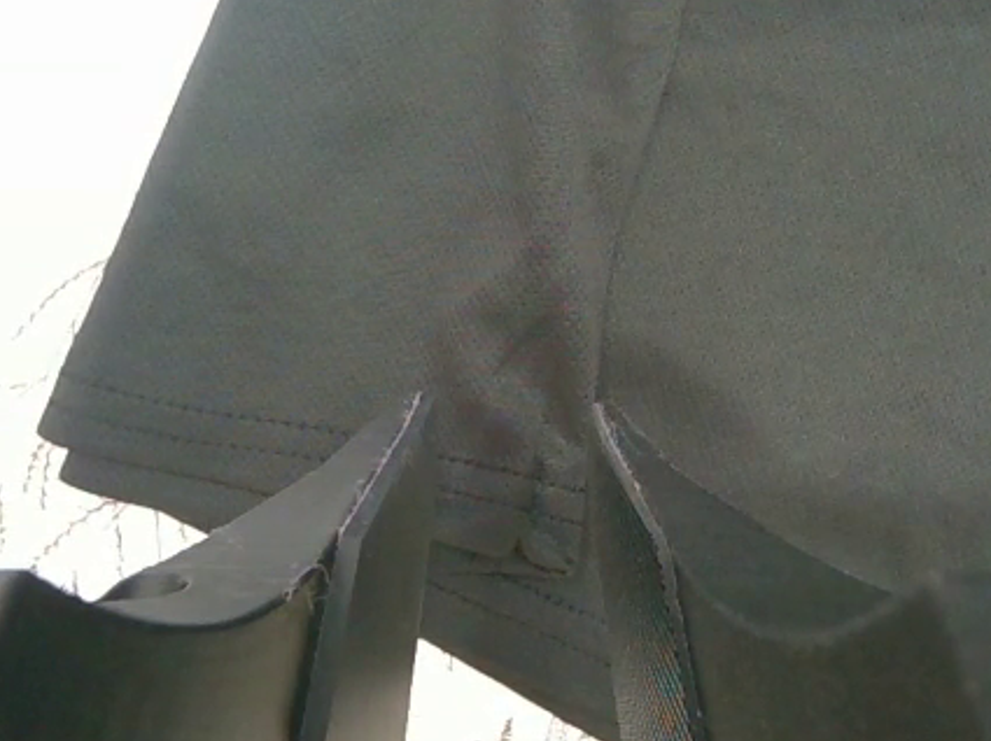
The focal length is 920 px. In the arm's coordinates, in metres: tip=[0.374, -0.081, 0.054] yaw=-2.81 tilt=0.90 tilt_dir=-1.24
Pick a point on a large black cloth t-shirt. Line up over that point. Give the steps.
Large black cloth t-shirt: pixel (798, 101)
Spot straight below the gripper: (506, 400)
Gap right in the image ~ 0.059 m
Gap up in the image ~ 0.062 m
Image right, in the arm's axes = (cos(yaw), sin(yaw)) = (cos(-2.81), sin(-2.81)) = (-0.946, -0.326)
Image up, in the arm's axes = (-sin(yaw), cos(yaw)) = (0.326, -0.946)
Move = gap right * image right + gap up * image up = 0.059 * (-0.946, -0.326) + 0.062 * (0.326, -0.946) = (-0.036, -0.078) m
Target = tip + move = (0.374, -0.081) + (-0.036, -0.078) = (0.338, -0.159) m
Length of the move = sqrt((-0.036)**2 + (-0.078)**2) = 0.086 m
Lined up already (within 0.02 m)? 0.086 >= 0.02, so no
